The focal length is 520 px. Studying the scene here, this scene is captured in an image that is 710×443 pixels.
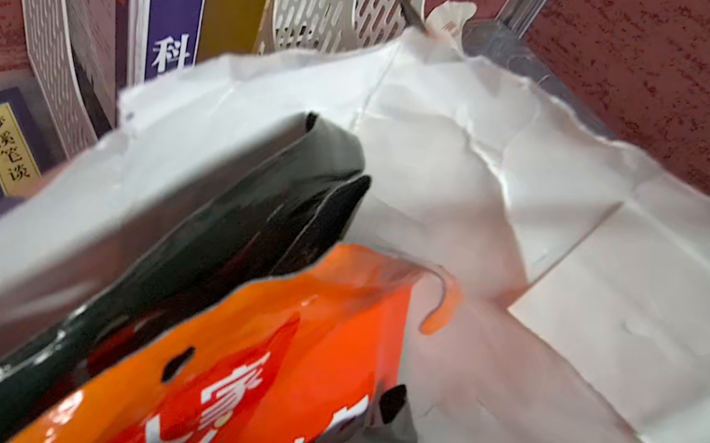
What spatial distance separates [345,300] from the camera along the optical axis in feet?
0.472

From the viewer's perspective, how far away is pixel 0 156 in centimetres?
35.3

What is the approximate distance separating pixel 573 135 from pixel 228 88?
0.279ft

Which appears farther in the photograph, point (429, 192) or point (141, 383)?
point (429, 192)

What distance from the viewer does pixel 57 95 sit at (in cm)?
37.4

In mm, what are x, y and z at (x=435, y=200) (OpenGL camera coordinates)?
(20, 5, -159)

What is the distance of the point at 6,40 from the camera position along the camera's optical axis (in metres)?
0.421

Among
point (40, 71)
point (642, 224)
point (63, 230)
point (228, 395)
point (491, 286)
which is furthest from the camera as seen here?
point (40, 71)

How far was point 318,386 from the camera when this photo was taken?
0.516 ft

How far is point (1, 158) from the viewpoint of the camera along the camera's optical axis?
352mm

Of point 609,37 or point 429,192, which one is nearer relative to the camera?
point 429,192

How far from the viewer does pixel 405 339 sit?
186mm

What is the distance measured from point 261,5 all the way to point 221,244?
263mm

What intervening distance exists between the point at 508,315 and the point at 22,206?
0.135 m

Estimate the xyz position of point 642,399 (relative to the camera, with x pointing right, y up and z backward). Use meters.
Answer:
(0.070, -0.043, -0.156)

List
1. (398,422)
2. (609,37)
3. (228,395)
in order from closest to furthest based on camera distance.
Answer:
(228,395) → (398,422) → (609,37)

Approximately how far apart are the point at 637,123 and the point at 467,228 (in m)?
0.694

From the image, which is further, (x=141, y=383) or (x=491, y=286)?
(x=491, y=286)

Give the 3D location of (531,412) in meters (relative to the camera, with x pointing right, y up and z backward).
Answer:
(0.050, -0.054, -0.176)

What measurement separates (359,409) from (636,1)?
72.0 cm

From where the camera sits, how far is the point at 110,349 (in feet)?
0.277

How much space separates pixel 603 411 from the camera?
6.40 inches
